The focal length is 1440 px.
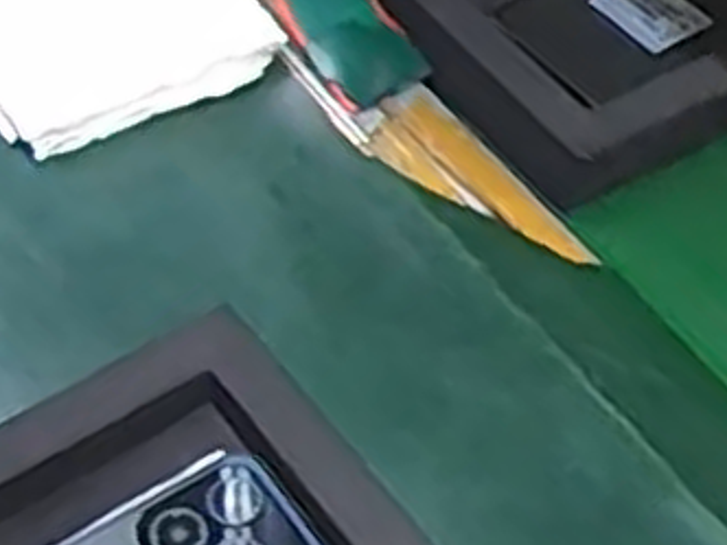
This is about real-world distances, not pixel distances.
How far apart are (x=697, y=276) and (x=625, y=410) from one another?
78 mm

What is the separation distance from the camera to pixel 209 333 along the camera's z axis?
1.530 feet

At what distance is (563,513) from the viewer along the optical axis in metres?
0.475

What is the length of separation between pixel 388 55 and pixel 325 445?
204 mm

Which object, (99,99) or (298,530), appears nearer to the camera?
(298,530)

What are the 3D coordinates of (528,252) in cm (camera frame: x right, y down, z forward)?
(6.2, -0.7, 54.4)

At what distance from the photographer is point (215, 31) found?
58.4cm

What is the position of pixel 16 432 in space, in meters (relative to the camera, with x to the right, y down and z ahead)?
(-0.109, 0.050, 0.446)

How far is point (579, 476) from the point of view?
481mm

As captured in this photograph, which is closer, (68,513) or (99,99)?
(68,513)

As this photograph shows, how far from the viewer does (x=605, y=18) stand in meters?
0.623

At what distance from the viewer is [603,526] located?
1.545 feet

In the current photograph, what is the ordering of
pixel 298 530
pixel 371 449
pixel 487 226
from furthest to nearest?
pixel 487 226, pixel 371 449, pixel 298 530

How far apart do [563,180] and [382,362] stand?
0.109m

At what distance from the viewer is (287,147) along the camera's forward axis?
0.567 m

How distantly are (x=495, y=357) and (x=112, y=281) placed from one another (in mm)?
141

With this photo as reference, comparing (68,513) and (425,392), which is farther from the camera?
(425,392)

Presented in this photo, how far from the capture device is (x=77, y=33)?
574 mm

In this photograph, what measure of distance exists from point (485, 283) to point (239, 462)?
130mm

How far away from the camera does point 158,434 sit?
1.529ft

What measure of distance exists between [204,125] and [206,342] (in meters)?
0.135

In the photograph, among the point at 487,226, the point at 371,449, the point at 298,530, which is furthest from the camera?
the point at 487,226

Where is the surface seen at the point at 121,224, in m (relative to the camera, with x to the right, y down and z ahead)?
(-0.092, -0.018, 0.539)
